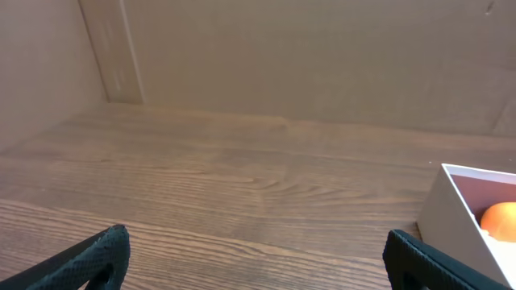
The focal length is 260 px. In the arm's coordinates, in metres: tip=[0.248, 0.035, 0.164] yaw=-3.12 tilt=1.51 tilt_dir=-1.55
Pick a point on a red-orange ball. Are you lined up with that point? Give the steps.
Red-orange ball: at (498, 217)
Spot straight below the gripper: below the picture
Offset right in the picture ~ 0.257 m
Offset up in the picture ~ 0.134 m
Picture right, in the arm's axes = (cos(yaw), sin(yaw)) = (cos(-3.12), sin(-3.12)) = (-1.000, -0.022)
Picture up, in the arm's axes = (-sin(yaw), cos(yaw)) = (0.022, -1.000)
Move = offset right * picture right + offset up * picture up = 0.257 * (-1.000, -0.022) + 0.134 * (0.022, -1.000) = (-0.254, -0.140) m
Target = tip + move = (0.248, 0.035) + (-0.254, -0.140) = (-0.006, -0.105) m
Length of the move = sqrt((-0.254)**2 + (-0.140)**2) = 0.290 m
Lined up (within 0.02 m)? 0.290 >= 0.02, so no
